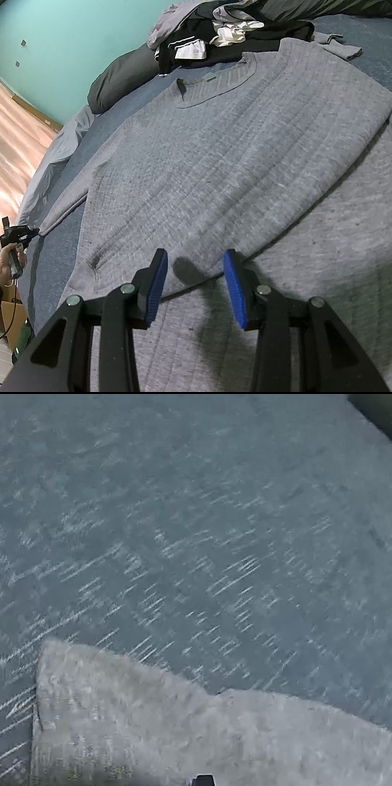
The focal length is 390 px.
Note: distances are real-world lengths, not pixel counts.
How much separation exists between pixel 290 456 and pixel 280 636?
27.1 centimetres

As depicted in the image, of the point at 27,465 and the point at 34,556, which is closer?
the point at 34,556

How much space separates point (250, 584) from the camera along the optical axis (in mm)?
253

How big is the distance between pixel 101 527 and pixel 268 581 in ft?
0.372

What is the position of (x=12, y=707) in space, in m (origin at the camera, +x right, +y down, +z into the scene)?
(-0.076, 0.046, 0.144)

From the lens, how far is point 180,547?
24.7cm

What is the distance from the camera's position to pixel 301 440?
483 millimetres

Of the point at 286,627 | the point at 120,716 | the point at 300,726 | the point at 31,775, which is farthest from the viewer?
the point at 286,627

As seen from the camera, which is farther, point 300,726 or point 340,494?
point 340,494

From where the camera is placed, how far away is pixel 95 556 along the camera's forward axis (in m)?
0.214

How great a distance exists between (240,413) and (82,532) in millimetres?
323

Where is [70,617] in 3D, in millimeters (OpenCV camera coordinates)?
(-59, 12, 182)

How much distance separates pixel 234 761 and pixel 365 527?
0.327 meters

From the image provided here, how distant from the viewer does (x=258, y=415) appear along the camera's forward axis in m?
0.476

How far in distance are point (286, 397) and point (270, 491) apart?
1.153 ft

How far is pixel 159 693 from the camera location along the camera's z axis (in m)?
0.171

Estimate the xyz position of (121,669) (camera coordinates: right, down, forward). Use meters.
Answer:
(-0.034, 0.035, 0.172)

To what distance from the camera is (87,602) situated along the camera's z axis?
7.54 inches

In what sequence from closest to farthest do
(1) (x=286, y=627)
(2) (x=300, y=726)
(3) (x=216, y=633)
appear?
(2) (x=300, y=726), (3) (x=216, y=633), (1) (x=286, y=627)

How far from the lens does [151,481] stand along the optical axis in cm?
28.2

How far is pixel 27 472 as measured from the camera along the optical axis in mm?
238

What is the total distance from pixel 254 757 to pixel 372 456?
0.593 metres

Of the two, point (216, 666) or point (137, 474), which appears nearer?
point (216, 666)
